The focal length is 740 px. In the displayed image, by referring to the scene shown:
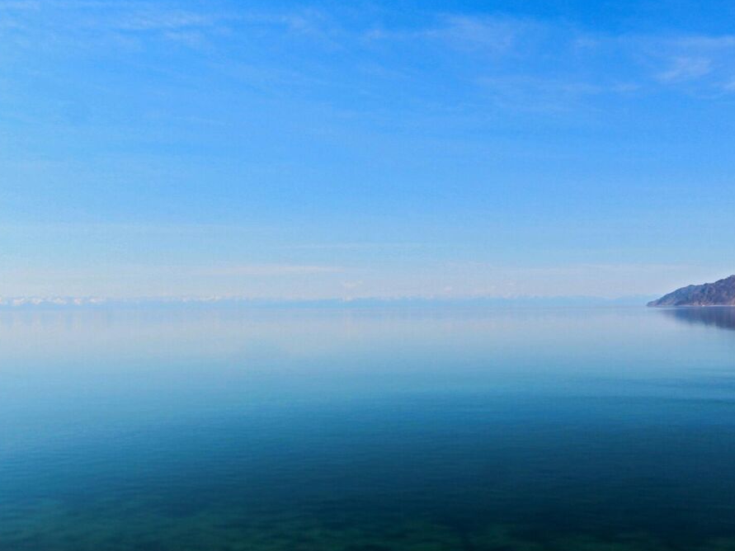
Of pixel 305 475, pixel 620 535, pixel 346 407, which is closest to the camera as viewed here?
pixel 620 535

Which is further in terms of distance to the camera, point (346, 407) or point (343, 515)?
point (346, 407)

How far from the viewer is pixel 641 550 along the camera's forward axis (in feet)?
86.0

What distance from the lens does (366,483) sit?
123 feet

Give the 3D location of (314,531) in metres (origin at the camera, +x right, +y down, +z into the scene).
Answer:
(-2.05, 10.68, 30.28)

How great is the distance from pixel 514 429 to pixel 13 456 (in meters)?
32.0

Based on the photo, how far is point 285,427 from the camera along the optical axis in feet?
175

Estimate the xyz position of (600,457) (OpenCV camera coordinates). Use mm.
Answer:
(13406, 10614, 40984)

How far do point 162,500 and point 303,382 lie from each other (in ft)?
144

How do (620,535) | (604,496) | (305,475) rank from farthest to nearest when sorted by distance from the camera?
(305,475) → (604,496) → (620,535)

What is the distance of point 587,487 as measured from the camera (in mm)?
35074

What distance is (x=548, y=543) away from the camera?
27531mm

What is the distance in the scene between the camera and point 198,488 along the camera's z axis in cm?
3799

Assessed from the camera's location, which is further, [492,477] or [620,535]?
[492,477]

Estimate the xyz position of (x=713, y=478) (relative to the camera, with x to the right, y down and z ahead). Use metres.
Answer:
(17.67, 10.47, 35.91)

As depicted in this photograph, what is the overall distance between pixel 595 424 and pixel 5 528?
36.5m

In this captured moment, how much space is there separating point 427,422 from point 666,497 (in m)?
22.5

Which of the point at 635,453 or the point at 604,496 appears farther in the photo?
the point at 635,453

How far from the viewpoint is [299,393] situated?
234 feet

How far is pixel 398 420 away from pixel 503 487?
1964 cm

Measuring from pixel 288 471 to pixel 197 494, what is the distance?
18.2 ft

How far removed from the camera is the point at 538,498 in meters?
33.6

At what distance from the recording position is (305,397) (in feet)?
223
